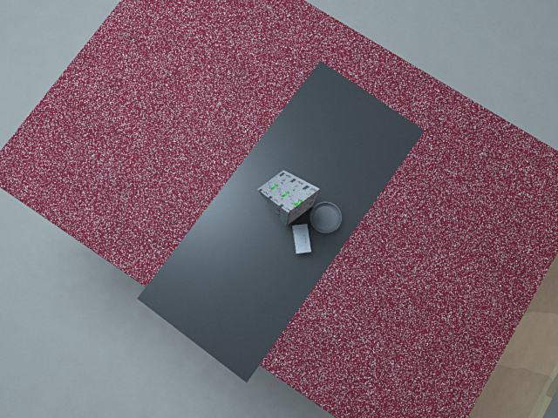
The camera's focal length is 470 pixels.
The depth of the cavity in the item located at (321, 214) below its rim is 0.4 inches.
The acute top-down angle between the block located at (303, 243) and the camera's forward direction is 10 degrees.
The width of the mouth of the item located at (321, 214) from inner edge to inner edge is 2.5 inches.
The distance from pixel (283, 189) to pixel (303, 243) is 5.1 inches.
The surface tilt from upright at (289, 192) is 31 degrees.
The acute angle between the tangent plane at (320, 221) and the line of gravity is 89 degrees.
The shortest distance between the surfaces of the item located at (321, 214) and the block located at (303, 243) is 0.4 inches.
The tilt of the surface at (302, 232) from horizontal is 1 degree.
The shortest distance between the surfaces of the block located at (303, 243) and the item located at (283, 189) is 0.4 inches.
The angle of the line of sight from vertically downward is 10 degrees.
